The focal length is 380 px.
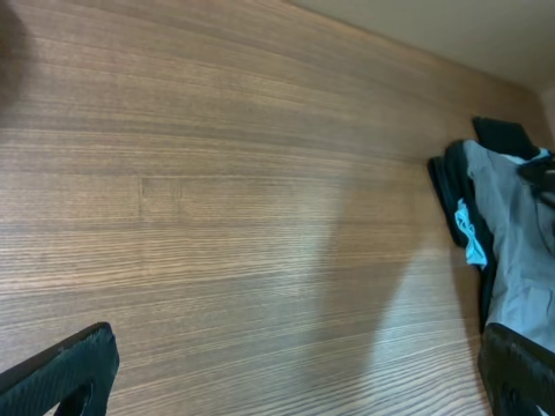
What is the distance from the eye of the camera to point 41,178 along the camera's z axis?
328mm

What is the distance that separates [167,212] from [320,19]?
38.7 centimetres

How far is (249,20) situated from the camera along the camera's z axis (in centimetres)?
49.0

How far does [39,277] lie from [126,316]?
0.073m

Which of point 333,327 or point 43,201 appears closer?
point 43,201

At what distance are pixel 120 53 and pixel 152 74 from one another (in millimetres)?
35

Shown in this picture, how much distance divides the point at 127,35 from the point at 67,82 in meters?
0.086

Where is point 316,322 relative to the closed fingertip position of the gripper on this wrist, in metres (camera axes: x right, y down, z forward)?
(0.038, 0.093, 0.316)

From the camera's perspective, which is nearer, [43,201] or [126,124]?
[43,201]

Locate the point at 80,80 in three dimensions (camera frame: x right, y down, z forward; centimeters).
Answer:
(-18.6, -12.1, 36.7)

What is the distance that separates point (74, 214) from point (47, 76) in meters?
0.132

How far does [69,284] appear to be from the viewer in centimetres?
31.5

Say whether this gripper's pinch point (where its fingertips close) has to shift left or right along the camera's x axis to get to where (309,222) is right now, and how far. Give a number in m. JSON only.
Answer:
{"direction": "right", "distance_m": 0.033}

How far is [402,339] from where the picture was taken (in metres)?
0.464

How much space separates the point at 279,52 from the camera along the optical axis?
0.501 m

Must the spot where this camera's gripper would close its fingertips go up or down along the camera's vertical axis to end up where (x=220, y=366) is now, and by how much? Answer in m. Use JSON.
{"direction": "down", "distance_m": 0.114}

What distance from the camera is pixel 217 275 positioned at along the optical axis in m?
0.375

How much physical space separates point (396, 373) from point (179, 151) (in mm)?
359

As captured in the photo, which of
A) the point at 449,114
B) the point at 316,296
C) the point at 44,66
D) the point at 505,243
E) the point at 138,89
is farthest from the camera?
the point at 449,114

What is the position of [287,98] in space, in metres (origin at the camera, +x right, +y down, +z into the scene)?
(0.014, -0.141, 0.485)

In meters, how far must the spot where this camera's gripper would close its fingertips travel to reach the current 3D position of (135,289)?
0.277

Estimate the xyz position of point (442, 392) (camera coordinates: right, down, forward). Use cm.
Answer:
(21.5, 24.0, 47.1)

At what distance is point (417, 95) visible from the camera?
0.630 meters

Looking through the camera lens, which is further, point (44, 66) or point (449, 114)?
point (449, 114)

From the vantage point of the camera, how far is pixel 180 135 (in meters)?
0.399

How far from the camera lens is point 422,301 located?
49.9 centimetres

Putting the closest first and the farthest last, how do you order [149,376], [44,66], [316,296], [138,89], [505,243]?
[149,376] → [44,66] → [138,89] → [316,296] → [505,243]
